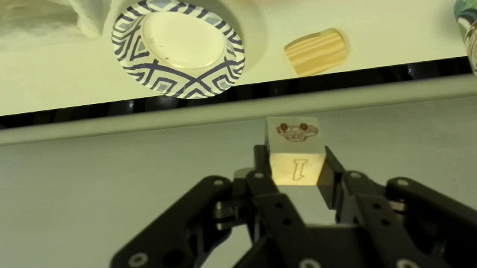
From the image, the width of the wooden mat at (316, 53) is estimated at seven centimetres.
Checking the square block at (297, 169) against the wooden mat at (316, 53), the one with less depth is the square block.
